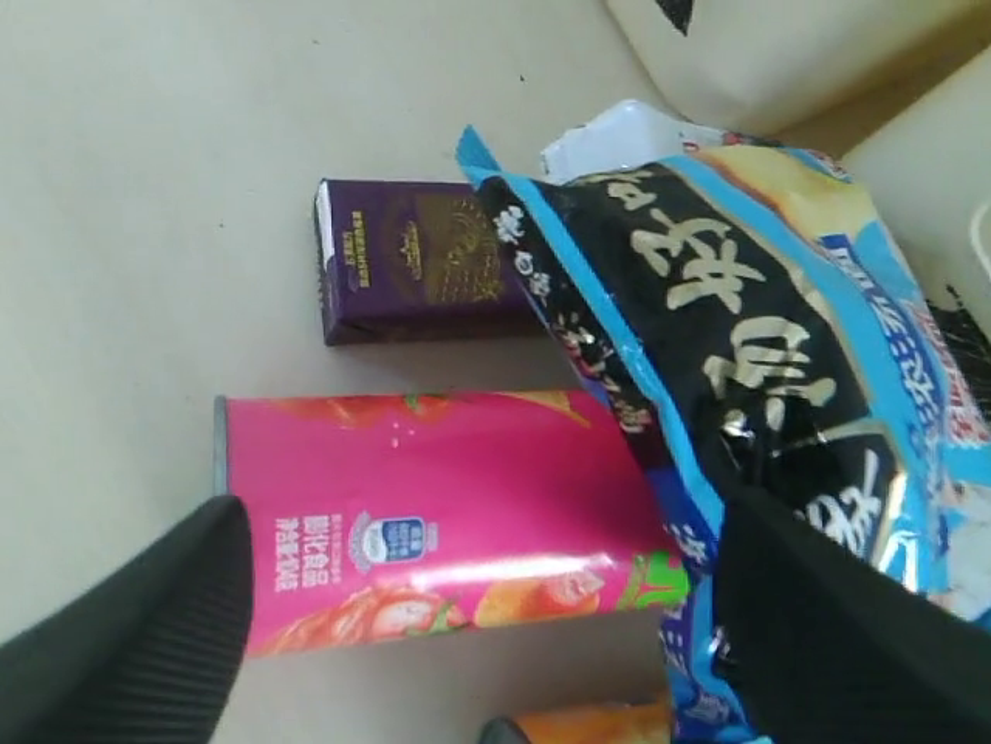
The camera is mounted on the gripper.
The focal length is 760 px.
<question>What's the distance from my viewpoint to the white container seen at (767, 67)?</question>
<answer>294 mm</answer>
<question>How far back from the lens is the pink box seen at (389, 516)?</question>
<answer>187 mm</answer>
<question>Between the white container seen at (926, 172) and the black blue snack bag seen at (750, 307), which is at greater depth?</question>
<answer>the white container</answer>
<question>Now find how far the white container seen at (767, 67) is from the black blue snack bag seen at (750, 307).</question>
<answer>172 mm</answer>
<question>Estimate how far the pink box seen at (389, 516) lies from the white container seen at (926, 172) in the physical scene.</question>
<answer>209 mm</answer>
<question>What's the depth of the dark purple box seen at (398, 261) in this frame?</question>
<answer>246 mm</answer>
